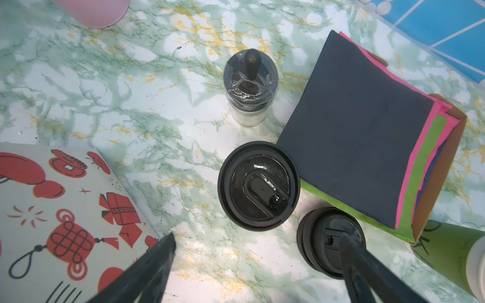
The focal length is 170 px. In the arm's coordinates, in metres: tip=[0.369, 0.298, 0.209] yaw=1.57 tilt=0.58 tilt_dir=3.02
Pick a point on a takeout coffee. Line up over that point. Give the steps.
Takeout coffee: pixel (258, 186)
Where the gripper would land: (248, 209)
Gap right in the image ≈ 0.011 m
Gap up in the image ≈ 0.021 m
Image right, in the arm's axes = (cos(yaw), sin(yaw)) = (cos(1.57), sin(1.57)) = (0.001, 1.000)
Image up, in the arm's axes = (-sin(yaw), cos(yaw)) = (-1.000, 0.001)
Move = gap right · image right + gap up · image up = 0.011 · (0.001, 1.000) + 0.021 · (-1.000, 0.001) = (-0.021, 0.011) m
Target = tip + move = (0.369, 0.298) + (-0.021, 0.011) = (0.348, 0.309) m
Length of the move = √((-0.021)² + 0.011²) = 0.024 m
Lined up already (within 0.02 m)? 0.024 ≥ 0.02, so no
